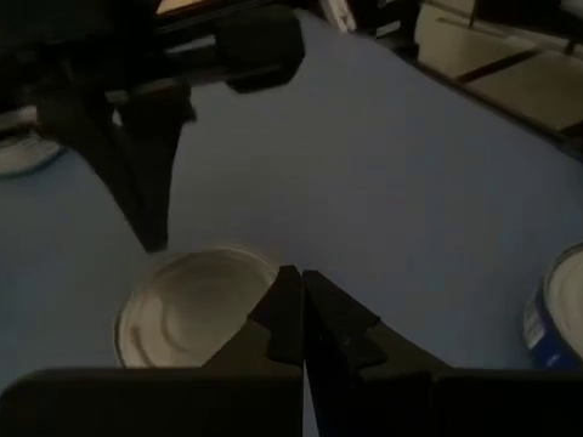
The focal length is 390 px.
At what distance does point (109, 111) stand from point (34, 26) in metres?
0.06

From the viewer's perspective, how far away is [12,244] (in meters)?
0.27

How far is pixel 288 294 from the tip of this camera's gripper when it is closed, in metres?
0.02

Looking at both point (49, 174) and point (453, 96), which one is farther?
point (453, 96)

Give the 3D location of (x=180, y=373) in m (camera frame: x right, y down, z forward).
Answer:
(-0.010, 0.014, 0.035)

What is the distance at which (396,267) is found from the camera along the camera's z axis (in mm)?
235

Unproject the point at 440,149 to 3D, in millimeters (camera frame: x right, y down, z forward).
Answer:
(113, -52, 305)

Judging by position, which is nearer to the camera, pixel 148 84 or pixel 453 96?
pixel 148 84

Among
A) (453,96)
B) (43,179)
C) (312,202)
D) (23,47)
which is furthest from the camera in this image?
(453,96)

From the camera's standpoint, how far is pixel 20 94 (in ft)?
0.58

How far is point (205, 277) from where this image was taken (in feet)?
0.69

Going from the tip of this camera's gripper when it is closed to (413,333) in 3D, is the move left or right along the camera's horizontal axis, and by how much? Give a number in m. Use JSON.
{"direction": "right", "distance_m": 0.059}

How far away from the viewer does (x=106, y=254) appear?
0.26 meters

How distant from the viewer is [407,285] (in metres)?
0.23

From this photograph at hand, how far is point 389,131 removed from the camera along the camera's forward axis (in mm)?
325

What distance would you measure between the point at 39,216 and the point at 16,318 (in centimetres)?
9.0

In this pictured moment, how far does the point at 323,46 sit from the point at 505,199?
26.9 centimetres

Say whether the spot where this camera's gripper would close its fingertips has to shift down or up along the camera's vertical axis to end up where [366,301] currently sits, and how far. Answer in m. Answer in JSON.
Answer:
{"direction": "down", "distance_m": 0.026}

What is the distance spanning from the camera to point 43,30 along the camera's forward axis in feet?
0.45

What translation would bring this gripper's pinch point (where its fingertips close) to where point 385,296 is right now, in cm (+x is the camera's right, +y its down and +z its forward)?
(4.8, 2.4, 11.3)

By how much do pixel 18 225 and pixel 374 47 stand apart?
377 millimetres

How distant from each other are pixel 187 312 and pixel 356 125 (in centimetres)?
21.4

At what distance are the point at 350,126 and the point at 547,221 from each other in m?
0.16

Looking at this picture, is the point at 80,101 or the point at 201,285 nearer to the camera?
the point at 80,101

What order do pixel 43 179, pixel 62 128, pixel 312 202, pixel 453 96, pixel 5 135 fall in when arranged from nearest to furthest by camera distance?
pixel 62 128 < pixel 5 135 < pixel 312 202 < pixel 43 179 < pixel 453 96

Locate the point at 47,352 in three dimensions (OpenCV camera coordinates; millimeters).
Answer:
(-136, 75, 210)

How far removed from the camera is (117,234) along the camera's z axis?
26.9cm
